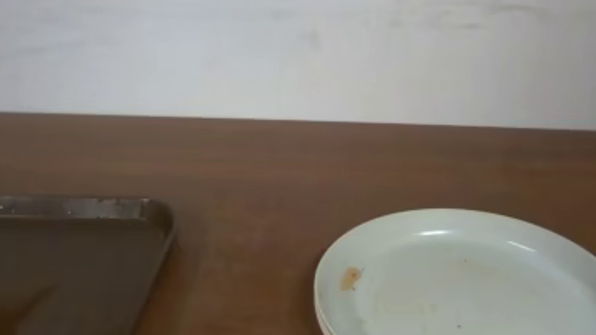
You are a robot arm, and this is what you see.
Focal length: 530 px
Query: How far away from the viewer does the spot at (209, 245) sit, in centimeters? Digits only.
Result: 42.1
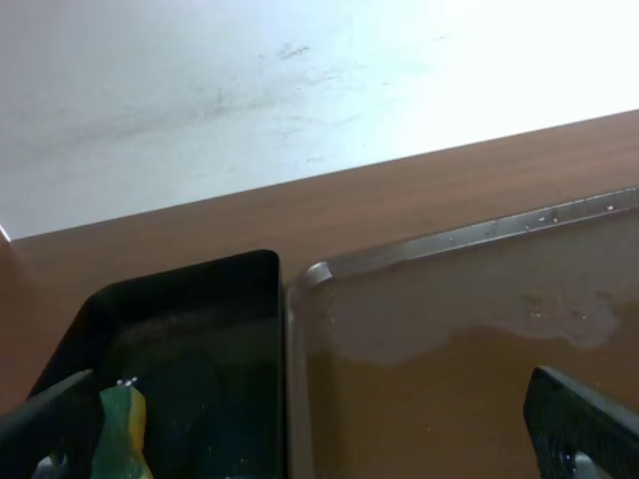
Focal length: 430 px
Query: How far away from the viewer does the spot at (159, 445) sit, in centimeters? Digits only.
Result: 29.2
